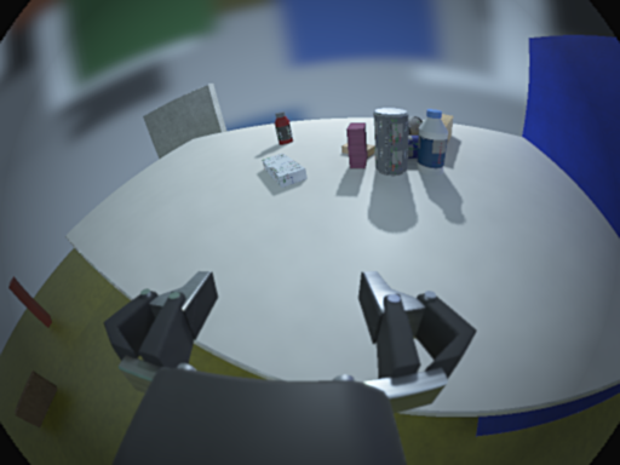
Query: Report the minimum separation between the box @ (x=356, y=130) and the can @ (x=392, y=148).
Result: ~0.02 meters
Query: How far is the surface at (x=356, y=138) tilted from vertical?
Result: ~0 deg
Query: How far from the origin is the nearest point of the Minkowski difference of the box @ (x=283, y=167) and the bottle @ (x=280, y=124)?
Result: ~0.15 meters
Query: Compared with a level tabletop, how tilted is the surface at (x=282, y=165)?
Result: ~0 deg
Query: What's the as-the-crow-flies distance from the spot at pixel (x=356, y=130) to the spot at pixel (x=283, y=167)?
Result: ~0.16 meters
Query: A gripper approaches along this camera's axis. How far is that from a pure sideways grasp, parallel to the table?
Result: ~39 deg
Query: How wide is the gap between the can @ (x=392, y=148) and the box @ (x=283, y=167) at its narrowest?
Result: ~0.14 meters
